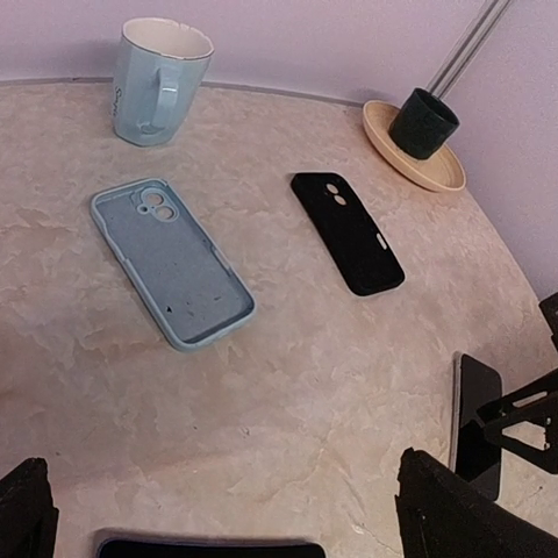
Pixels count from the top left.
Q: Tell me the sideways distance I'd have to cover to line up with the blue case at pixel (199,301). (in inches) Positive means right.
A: -0.6
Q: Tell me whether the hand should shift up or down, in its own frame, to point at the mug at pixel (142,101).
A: up
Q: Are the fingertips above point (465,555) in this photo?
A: Yes
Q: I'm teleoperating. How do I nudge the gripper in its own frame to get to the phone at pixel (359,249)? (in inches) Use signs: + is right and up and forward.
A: 5.6, -2.5, 12.3
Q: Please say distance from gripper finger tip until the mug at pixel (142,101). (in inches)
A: 12.6
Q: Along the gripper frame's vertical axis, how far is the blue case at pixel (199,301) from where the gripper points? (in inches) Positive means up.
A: -2.5
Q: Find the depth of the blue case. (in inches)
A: 12.1
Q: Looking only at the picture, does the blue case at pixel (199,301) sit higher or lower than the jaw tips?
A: Higher
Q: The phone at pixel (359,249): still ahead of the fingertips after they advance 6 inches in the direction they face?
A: Yes
